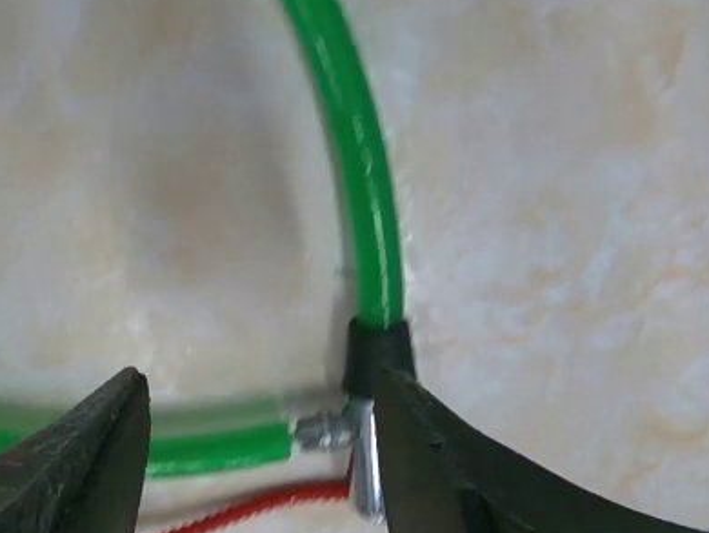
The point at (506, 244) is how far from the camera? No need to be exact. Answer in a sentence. From where the picture was taken, the point at (506, 244) is about 21 centimeters away.
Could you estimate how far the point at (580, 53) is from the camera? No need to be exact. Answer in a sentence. The camera's distance to the point at (580, 53) comes out to 19 centimeters.
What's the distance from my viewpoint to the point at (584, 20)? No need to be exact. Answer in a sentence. Judging by eye, the point at (584, 20) is 19 centimeters from the camera.
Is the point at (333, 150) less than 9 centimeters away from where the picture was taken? nope
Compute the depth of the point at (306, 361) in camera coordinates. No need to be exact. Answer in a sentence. Relative to the camera, the point at (306, 361) sits at a depth of 21 centimeters.
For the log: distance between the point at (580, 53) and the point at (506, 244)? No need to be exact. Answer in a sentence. The vector from the point at (580, 53) to the point at (506, 244) has a length of 5 centimeters.
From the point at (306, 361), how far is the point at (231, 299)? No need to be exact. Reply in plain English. Straight-line distance, the point at (306, 361) to the point at (231, 299): 3 centimeters.
